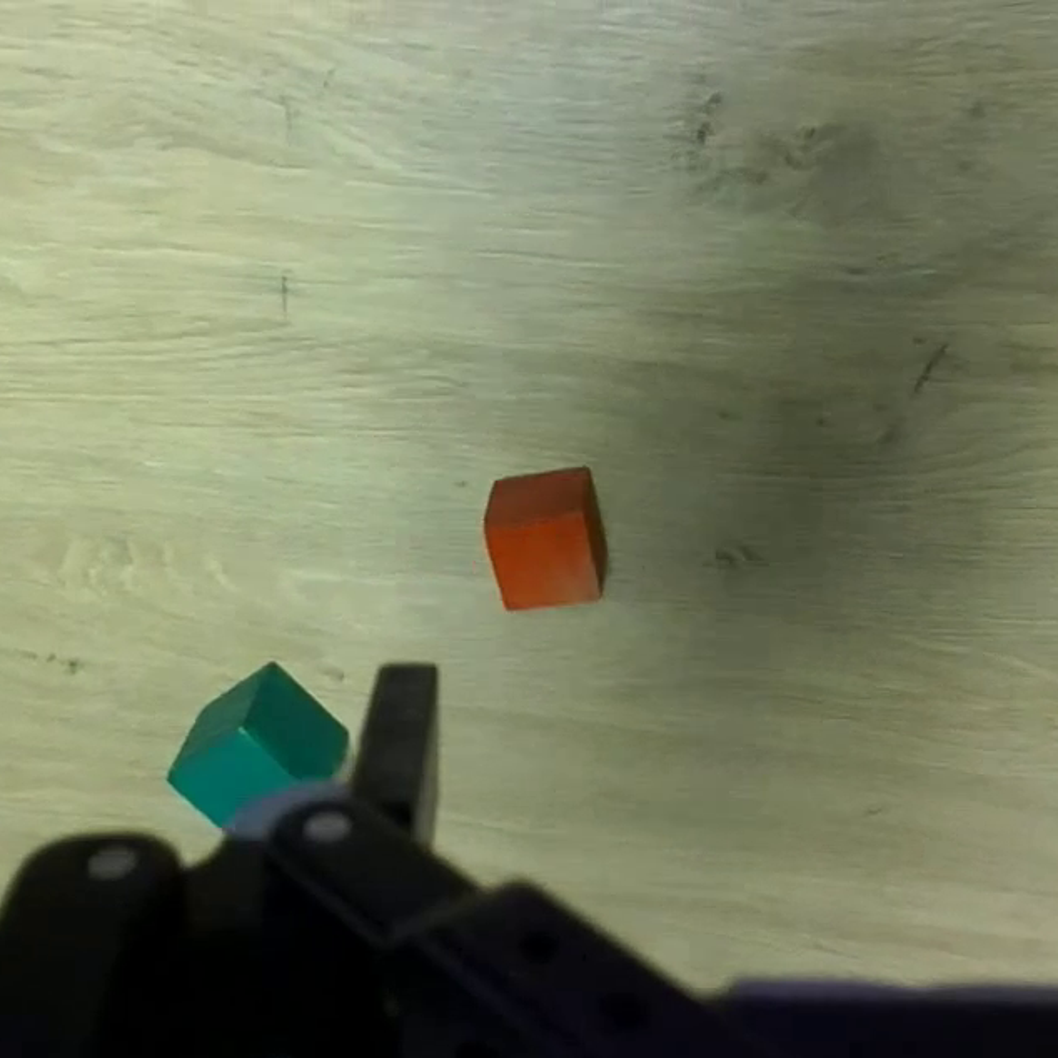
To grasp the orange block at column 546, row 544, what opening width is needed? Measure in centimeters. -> Approximately 4.6 cm.
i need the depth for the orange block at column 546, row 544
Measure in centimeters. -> I'd say 47.2 cm.
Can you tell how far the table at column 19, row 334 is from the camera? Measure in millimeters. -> About 482 mm from the camera.
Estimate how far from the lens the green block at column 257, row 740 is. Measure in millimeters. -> About 532 mm.
